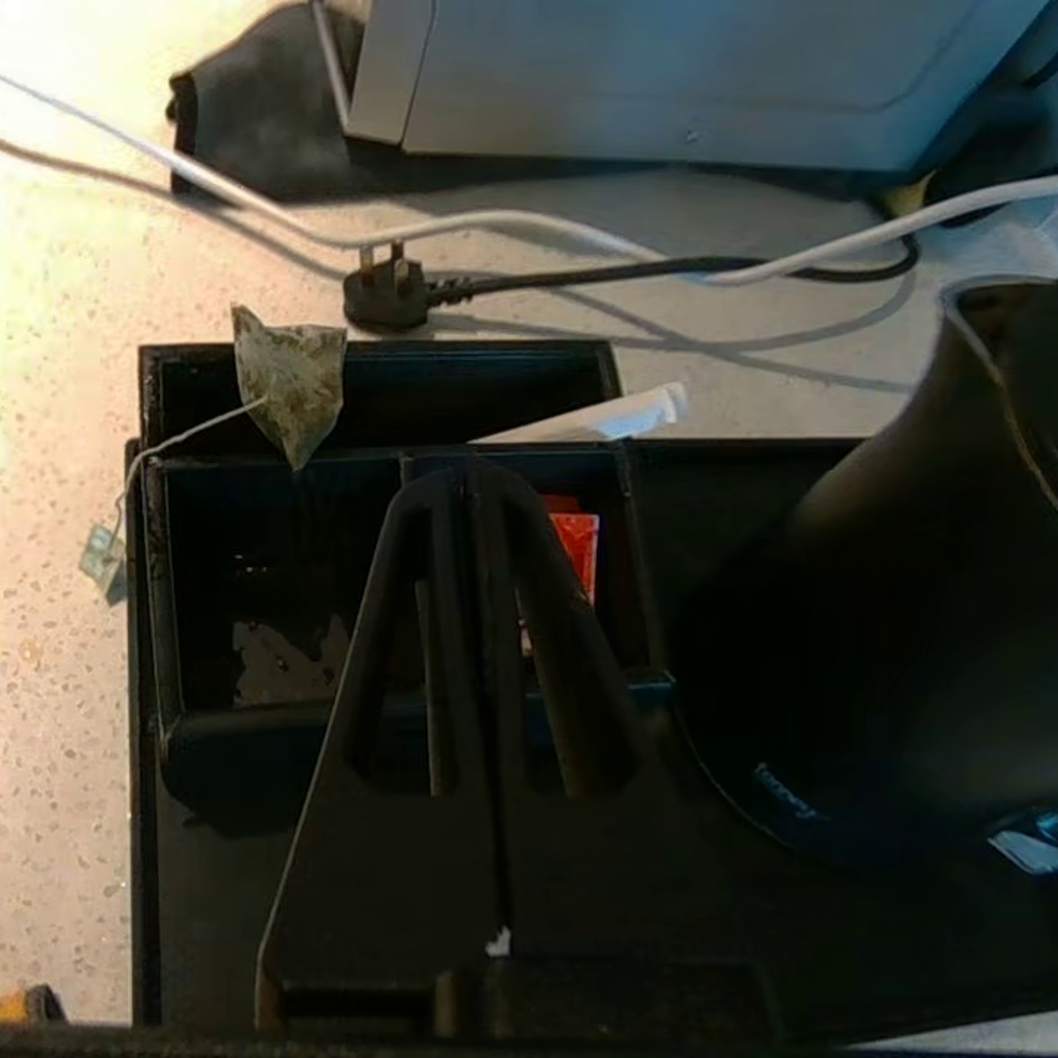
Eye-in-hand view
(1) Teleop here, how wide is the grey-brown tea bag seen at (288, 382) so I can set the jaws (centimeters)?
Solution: 3.0 cm
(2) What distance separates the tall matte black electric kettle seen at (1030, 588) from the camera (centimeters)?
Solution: 22.2 cm
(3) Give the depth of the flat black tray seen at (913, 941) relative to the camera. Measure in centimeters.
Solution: 33.9 cm
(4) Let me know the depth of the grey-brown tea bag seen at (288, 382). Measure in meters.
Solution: 0.272 m
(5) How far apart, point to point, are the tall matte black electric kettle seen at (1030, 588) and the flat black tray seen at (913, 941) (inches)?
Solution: 7.1 in
